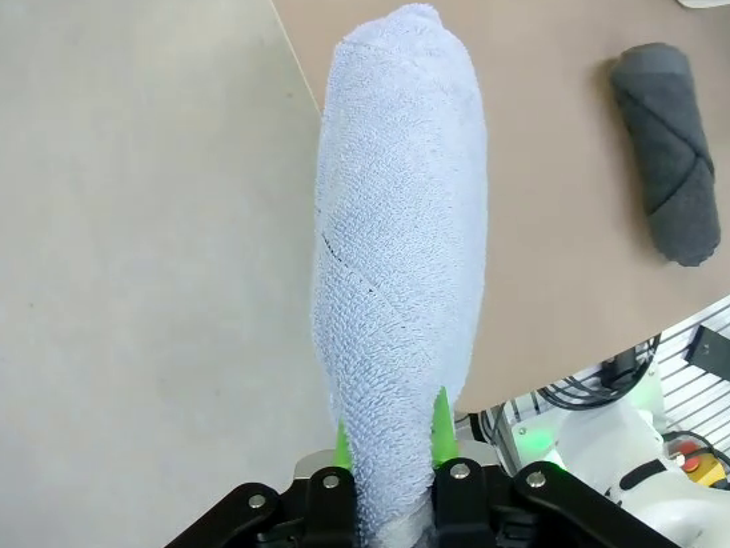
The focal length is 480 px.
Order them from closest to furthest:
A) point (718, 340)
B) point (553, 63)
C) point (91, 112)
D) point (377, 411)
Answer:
point (377, 411)
point (553, 63)
point (718, 340)
point (91, 112)

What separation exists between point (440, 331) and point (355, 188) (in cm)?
5.0

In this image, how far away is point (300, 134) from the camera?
1.26 metres

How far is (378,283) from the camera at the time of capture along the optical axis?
136 millimetres

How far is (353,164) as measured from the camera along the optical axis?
15.0cm

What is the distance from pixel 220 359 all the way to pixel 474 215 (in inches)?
52.89

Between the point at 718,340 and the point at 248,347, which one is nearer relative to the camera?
the point at 718,340

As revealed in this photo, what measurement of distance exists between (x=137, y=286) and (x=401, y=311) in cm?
140.7

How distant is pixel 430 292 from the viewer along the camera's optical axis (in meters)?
0.14

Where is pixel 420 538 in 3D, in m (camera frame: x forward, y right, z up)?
(0.105, 0.014, -0.064)

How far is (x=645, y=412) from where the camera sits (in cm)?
60.0

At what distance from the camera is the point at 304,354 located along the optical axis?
1.37 m

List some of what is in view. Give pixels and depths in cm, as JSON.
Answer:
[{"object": "dark grey roll", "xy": [669, 151], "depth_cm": 36.2}, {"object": "light blue cone towel", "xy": [400, 267], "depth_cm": 13.7}]

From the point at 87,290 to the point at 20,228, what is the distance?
352 millimetres

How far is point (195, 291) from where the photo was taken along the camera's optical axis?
135.0cm

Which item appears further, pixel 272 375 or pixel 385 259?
pixel 272 375

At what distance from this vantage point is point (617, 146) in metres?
0.43

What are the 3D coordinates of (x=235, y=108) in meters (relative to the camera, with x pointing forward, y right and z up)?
(1.257, -0.357, 0.460)
